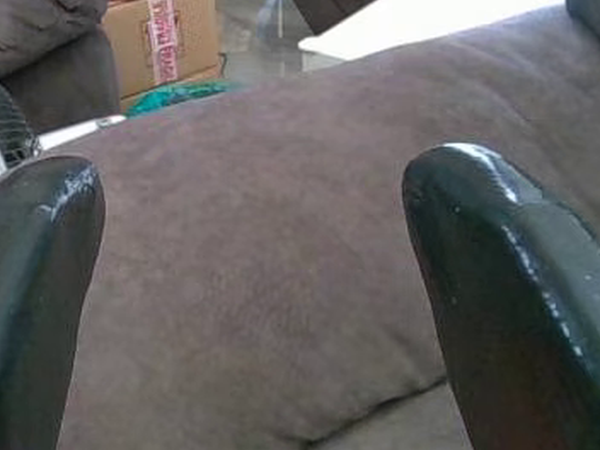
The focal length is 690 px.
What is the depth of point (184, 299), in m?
0.418
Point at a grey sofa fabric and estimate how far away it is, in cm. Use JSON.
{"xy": [256, 324], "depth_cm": 42.0}
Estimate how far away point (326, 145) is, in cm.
49.7
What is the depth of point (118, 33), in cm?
118.1
